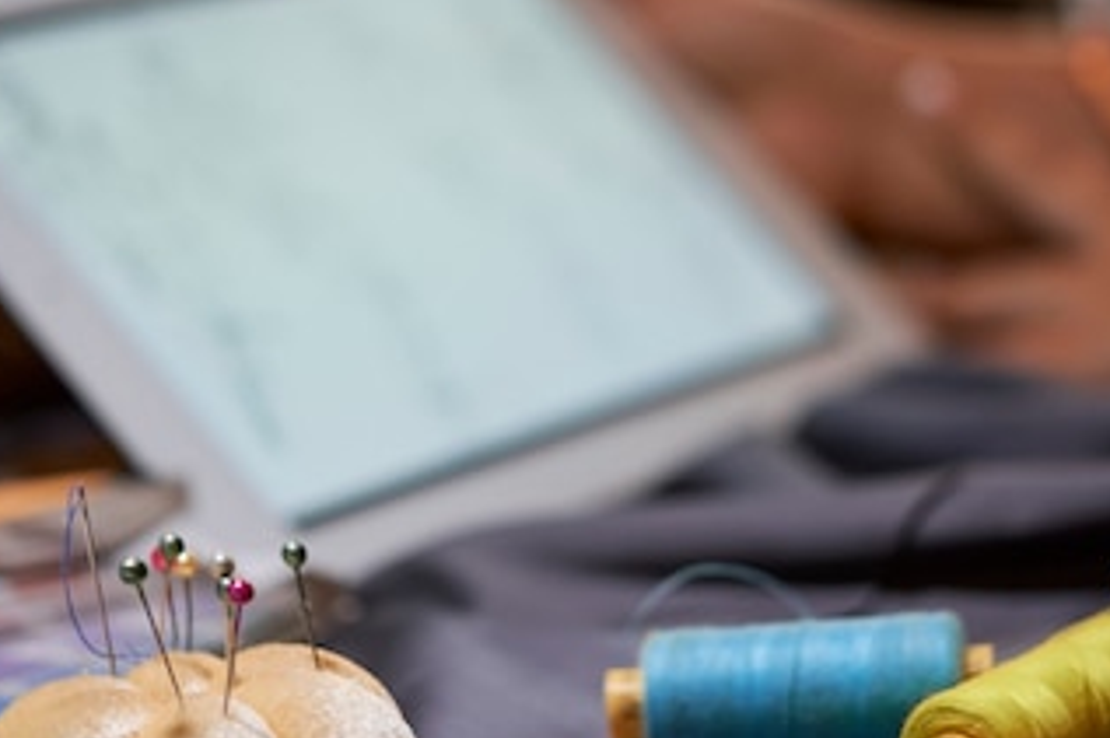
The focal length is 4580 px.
Guess how far the blue thread spool at [782, 690] is from the lens. In cm, please. Tell me briefly.
=> Looks like 74.0 centimeters.
I need the actual distance from the blue thread spool at [782, 690] to the yellow thread spool at [1055, 708], not the on-screen one. In cm, please. Tell me briefly.
=> roughly 5.6 centimeters
Check if the yellow thread spool at [1055, 708] is closer to camera than pixel [362, 138]. True or false?
=> True.
